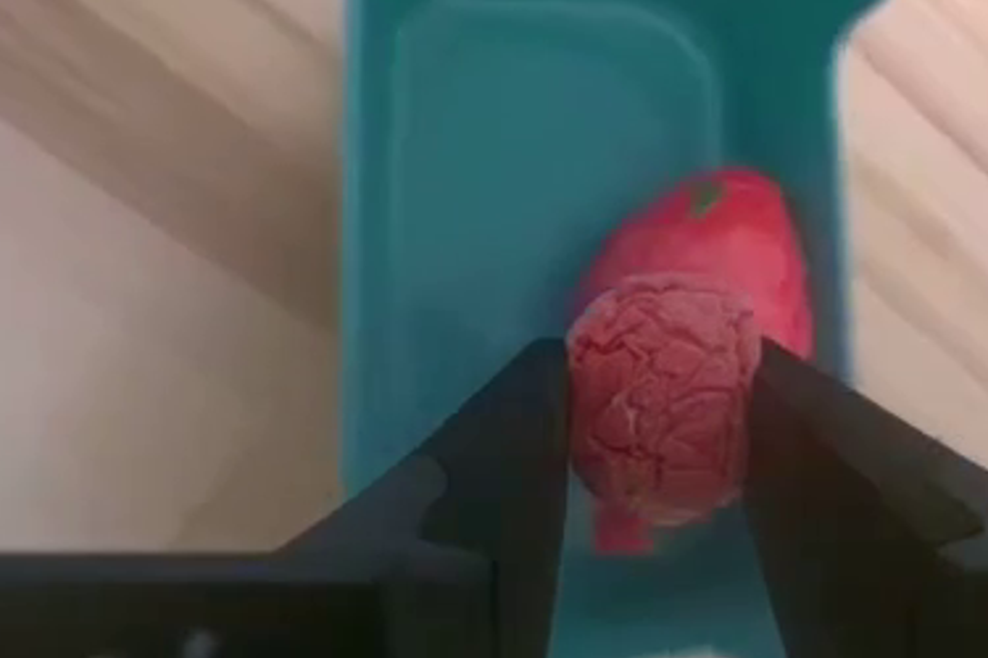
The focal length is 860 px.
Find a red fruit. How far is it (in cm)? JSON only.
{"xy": [665, 340], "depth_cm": 9.4}
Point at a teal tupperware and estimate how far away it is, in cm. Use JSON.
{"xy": [594, 40], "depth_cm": 18.5}
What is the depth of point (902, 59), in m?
0.239
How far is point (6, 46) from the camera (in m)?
0.165
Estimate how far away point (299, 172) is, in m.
0.180
